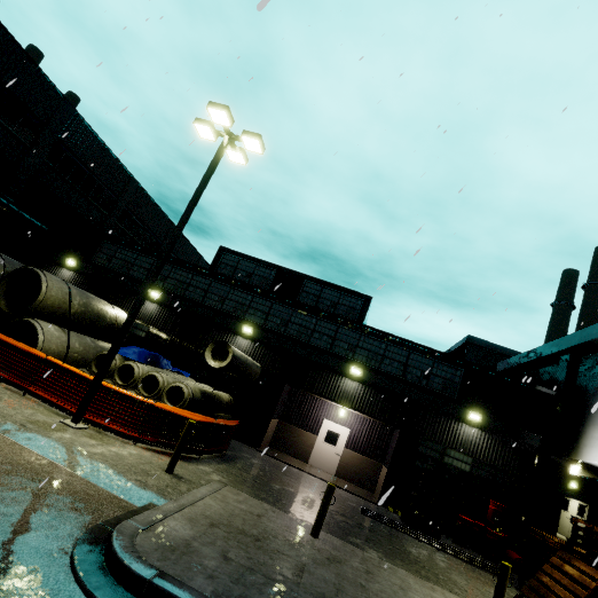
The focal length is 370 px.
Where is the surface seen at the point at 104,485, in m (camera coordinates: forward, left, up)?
(7.24, 3.85, -3.70)

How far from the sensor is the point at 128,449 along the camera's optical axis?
9.75 metres

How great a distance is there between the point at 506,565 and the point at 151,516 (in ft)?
24.3

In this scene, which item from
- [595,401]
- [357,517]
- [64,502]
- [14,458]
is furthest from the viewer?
[595,401]

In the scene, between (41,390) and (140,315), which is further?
(140,315)

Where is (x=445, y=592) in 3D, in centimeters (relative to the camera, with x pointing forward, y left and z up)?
(811, -334, -673)

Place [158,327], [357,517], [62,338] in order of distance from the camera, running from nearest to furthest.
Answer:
1. [357,517]
2. [62,338]
3. [158,327]

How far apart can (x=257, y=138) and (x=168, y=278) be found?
12.4 m

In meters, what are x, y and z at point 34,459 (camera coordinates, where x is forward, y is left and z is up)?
(7.18, 5.16, -3.16)

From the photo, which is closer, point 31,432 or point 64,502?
point 64,502

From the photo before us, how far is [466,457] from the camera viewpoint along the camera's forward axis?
659 inches

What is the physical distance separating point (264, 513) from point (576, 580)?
8713 millimetres

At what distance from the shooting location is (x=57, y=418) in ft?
32.6

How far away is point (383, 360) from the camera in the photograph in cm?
1867

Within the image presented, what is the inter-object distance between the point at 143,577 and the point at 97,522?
1.91 m

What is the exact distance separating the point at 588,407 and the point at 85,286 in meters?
26.8

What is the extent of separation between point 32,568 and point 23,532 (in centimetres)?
81

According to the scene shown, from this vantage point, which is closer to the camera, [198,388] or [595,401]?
[198,388]

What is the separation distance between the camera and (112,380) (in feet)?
45.8

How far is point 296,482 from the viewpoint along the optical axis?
13947mm

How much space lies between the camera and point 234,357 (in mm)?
14409

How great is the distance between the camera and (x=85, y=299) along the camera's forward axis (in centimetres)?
1600

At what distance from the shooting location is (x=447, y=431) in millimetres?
17076
